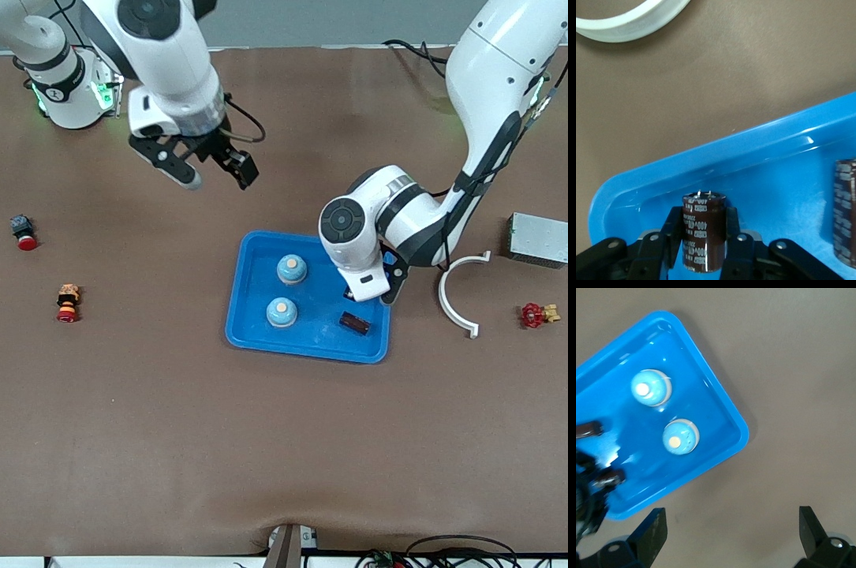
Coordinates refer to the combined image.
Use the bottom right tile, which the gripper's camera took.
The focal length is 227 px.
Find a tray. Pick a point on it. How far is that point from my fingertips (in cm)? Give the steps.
Where the fingertips would meet: at (732, 510), depth ≈ 16.4 cm
Tray: at (717, 413), depth ≈ 41.7 cm
Ahead = object depth - fingertip depth = 41.7 - 16.4 = 25.3 cm
Right of the fingertips ≈ -4.5 cm
Down from the fingertips ≈ -8.9 cm
Total distance = √(ahead² + right² + down²) = √(25.3² + (-4.5)² + (-8.9)²) = 27.2 cm
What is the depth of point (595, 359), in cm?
36.9
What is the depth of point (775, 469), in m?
0.442
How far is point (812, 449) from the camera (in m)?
0.431
